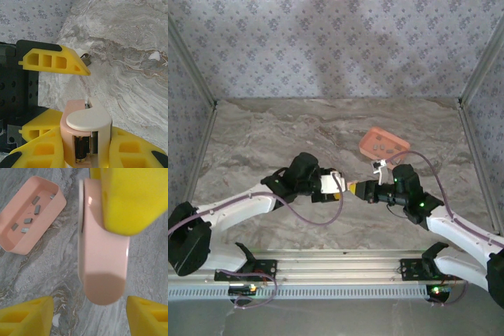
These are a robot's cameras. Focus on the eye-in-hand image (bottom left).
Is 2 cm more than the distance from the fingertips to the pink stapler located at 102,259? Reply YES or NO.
NO

